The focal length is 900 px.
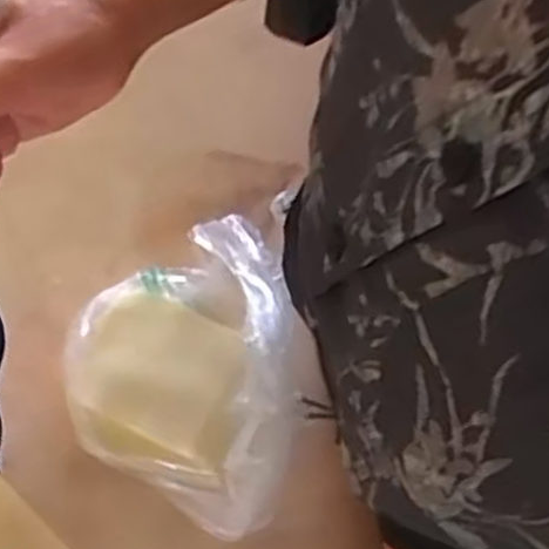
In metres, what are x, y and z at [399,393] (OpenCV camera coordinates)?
(0.044, 0.042, 0.317)

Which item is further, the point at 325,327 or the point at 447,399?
the point at 325,327

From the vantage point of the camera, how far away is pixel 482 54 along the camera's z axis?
0.857 ft

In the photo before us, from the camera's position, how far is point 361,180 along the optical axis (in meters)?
0.33

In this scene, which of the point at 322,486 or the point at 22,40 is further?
the point at 322,486

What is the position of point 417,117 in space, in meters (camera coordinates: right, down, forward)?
(0.044, -0.048, 0.286)

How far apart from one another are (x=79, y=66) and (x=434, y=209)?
0.579 ft

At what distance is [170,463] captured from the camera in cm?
53.4

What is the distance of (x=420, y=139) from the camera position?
0.29m

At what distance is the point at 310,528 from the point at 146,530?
104 mm

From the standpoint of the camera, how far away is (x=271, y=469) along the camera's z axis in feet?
1.65

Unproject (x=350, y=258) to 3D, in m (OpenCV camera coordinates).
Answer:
(0.028, -0.006, 0.344)

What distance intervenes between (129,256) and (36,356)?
91 millimetres

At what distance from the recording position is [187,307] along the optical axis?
57.4 cm

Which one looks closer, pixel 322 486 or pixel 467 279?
pixel 467 279

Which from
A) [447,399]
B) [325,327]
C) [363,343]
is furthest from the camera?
[325,327]

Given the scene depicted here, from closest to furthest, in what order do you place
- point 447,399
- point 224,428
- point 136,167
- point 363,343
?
1. point 447,399
2. point 363,343
3. point 224,428
4. point 136,167

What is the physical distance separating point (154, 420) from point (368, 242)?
0.26m

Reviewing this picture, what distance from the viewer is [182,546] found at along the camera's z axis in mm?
546

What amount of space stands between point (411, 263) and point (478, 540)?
10.1 cm

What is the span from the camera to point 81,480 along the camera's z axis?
0.56 m

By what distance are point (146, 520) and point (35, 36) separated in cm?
31.1

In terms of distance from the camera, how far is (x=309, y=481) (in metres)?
0.57
